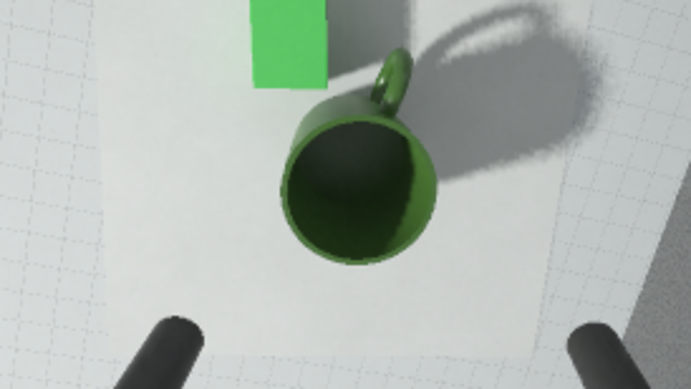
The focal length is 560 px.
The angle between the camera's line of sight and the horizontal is 72°.
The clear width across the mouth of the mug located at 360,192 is 73 millimeters.
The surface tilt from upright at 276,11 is 90°.
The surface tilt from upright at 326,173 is 90°.
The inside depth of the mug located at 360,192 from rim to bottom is 87 millimeters.
